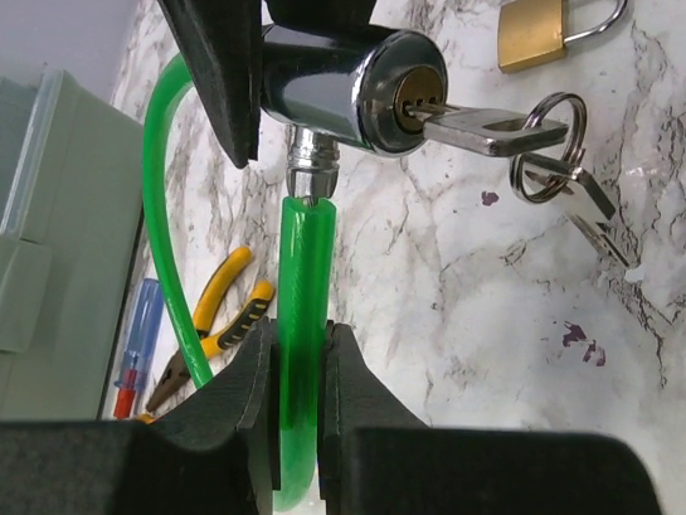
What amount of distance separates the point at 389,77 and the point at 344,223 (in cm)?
23.0

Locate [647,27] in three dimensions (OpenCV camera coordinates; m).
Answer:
(0.134, -0.101, 0.222)

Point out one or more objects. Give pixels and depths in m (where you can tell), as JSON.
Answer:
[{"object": "silver key", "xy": [487, 129], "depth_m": 0.075}, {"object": "small brass padlock", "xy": [541, 27], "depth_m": 0.244}, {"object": "green cable", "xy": [301, 270]}]

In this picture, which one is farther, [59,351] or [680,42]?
[59,351]

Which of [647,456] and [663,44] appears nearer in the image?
[647,456]

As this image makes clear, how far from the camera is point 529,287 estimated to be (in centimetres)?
22.5

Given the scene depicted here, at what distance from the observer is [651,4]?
22.4cm

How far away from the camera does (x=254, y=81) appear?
104 mm

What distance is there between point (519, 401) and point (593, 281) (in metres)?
0.060

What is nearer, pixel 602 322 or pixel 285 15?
pixel 285 15

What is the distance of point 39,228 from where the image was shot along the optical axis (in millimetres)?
410

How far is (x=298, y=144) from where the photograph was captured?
0.106 metres

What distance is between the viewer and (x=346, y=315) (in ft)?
0.951

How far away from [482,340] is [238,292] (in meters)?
0.195

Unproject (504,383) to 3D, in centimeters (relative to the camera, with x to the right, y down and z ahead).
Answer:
(7.2, 5.6, 22.0)

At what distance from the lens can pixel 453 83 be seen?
0.933 feet

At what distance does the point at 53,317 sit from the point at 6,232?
0.080 m

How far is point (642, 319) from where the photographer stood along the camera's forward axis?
0.193 m
